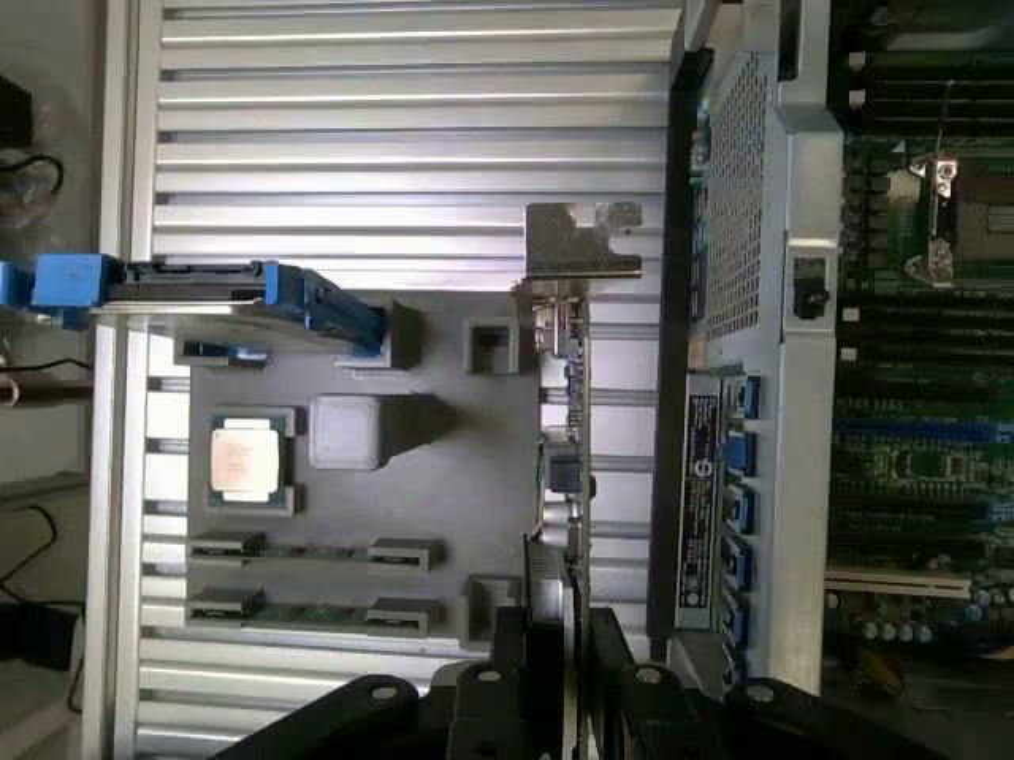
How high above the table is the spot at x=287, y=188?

0.0 cm

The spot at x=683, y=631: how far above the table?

1.6 cm

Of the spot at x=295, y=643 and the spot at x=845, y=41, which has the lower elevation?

The spot at x=295, y=643

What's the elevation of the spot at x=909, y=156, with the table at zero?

2.0 cm

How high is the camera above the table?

37.3 cm

